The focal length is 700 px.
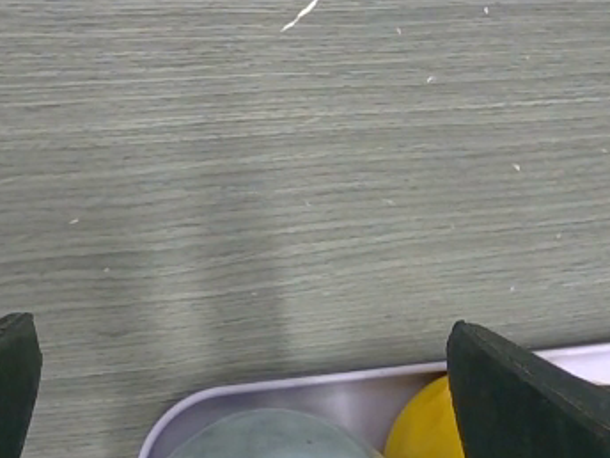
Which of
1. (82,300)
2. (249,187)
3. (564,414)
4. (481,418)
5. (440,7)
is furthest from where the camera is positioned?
(440,7)

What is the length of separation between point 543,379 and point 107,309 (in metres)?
0.188

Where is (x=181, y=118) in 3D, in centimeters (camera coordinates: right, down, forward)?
(-4.9, -4.4, 27.5)

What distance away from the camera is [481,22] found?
0.313 meters

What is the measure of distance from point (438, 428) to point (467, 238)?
91 mm

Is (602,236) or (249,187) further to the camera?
(602,236)

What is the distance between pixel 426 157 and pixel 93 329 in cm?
15.4

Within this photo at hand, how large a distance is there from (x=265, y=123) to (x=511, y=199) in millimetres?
112

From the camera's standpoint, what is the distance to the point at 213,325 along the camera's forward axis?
27.0 centimetres

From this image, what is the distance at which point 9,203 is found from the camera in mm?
255

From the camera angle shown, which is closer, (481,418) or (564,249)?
(481,418)

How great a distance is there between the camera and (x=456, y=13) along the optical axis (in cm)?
31.1

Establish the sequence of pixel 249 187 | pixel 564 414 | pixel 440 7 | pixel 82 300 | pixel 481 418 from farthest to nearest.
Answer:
pixel 440 7 → pixel 249 187 → pixel 82 300 → pixel 481 418 → pixel 564 414

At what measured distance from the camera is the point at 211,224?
0.274m

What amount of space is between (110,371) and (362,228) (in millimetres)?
116

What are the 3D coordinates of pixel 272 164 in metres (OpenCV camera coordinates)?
(-0.014, -0.026, 0.283)

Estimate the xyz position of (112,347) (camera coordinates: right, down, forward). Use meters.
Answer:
(-0.073, 0.045, 0.259)

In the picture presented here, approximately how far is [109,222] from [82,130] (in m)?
0.037

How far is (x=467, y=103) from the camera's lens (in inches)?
12.11

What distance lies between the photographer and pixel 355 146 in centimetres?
29.3

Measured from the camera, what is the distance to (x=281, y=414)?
224 mm

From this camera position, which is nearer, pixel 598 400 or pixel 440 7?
pixel 598 400

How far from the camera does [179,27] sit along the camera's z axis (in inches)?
10.97
